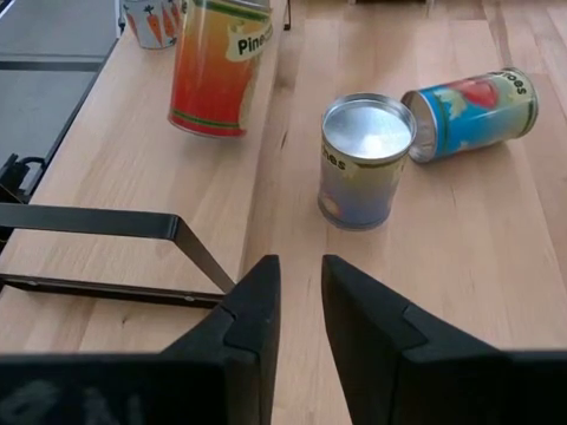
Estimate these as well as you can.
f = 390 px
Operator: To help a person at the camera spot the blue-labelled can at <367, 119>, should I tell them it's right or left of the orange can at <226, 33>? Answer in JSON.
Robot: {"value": "right"}
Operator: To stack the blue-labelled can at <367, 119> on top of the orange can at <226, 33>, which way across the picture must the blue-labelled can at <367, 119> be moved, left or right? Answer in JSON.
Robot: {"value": "left"}
